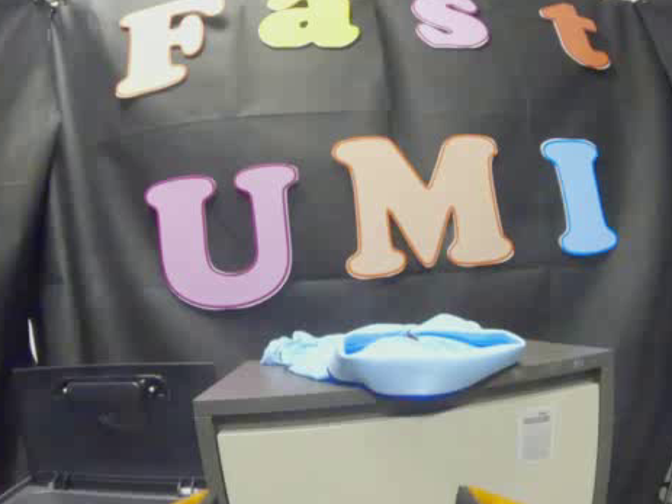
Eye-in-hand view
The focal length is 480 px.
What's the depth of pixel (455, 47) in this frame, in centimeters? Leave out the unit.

97.0

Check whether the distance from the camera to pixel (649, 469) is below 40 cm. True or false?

False.

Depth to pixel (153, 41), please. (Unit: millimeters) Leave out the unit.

908

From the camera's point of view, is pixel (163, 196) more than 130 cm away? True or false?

False.

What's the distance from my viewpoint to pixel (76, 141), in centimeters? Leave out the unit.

86.5

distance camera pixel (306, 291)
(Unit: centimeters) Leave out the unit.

87.0

